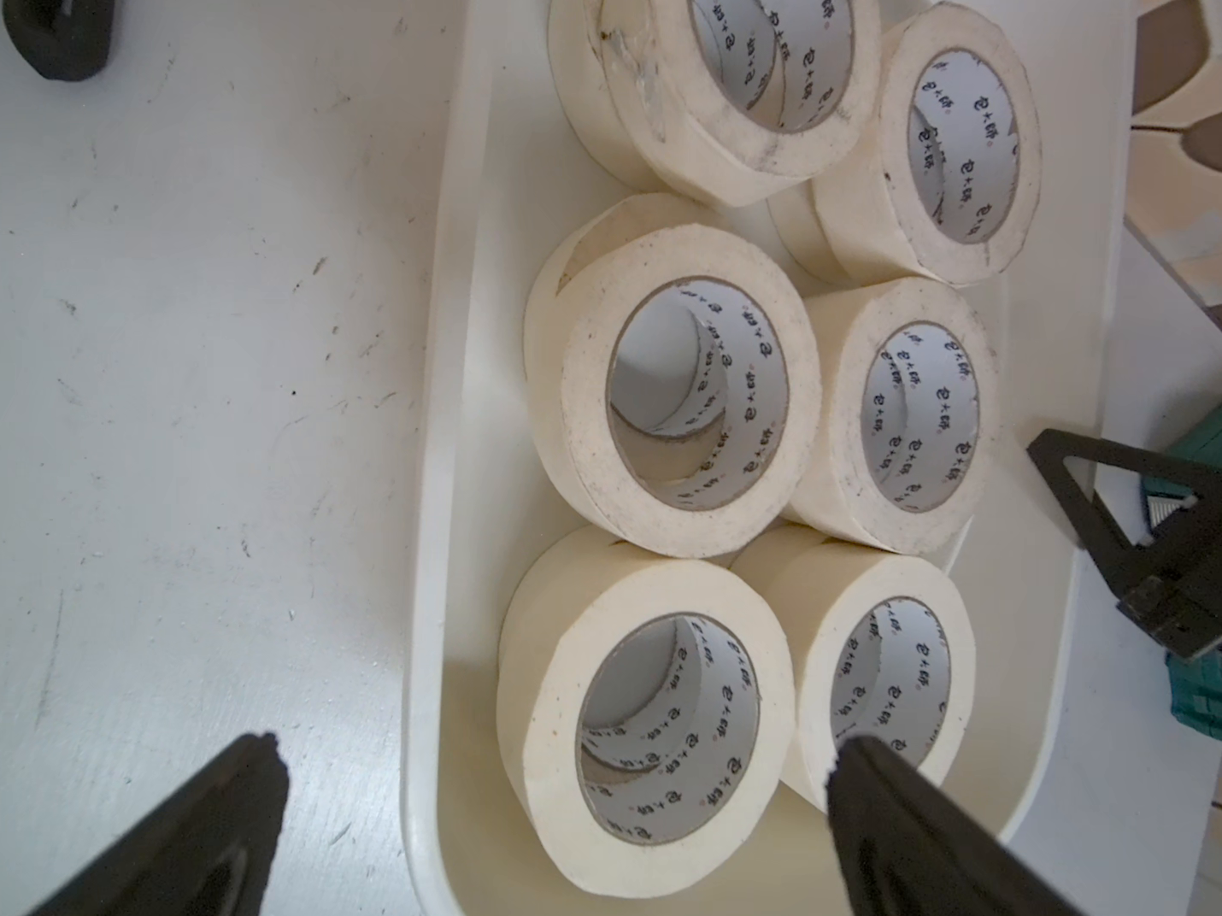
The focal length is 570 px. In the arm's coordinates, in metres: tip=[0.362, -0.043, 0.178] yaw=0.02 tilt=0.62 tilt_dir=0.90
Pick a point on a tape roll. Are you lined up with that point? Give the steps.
Tape roll: pixel (644, 725)
Where the gripper would land, going straight down: (401, 567)
Offset right in the picture ≈ 0.095 m
Offset up in the picture ≈ -0.064 m
Picture right, in the arm's axes = (cos(yaw), sin(yaw)) = (cos(0.02), sin(0.02)) = (1.000, 0.020)
Picture up, in the arm's axes = (-sin(yaw), cos(yaw)) = (-0.020, 1.000)
Move = offset right × picture right + offset up × picture up = 0.095 × (1.000, 0.020) + (-0.064) × (-0.020, 1.000) = (0.096, -0.062) m
Goal = tip + move = (0.362, -0.043) + (0.096, -0.062) = (0.458, -0.105) m
Distance to move = √(0.096² + (-0.062)²) = 0.114 m
Lined up (within 0.02 m)? 0.114 ≥ 0.02, so no
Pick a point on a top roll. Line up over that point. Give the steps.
Top roll: pixel (742, 24)
Where the gripper would land, going straight down: (401, 567)
Offset right in the picture ≈ 0.118 m
Offset up in the picture ≈ 0.202 m
Picture right, in the arm's axes = (cos(yaw), sin(yaw)) = (cos(0.02), sin(0.02)) = (1.000, 0.020)
Picture up, in the arm's axes = (-sin(yaw), cos(yaw)) = (-0.020, 1.000)
Move = offset right × picture right + offset up × picture up = 0.118 × (1.000, 0.020) + 0.202 × (-0.020, 1.000) = (0.114, 0.204) m
Goal = tip + move = (0.362, -0.043) + (0.114, 0.204) = (0.476, 0.161) m
Distance to move = √(0.114² + 0.204²) = 0.234 m
Already lined up (within 0.02 m)? 0.234 ≥ 0.02, so no
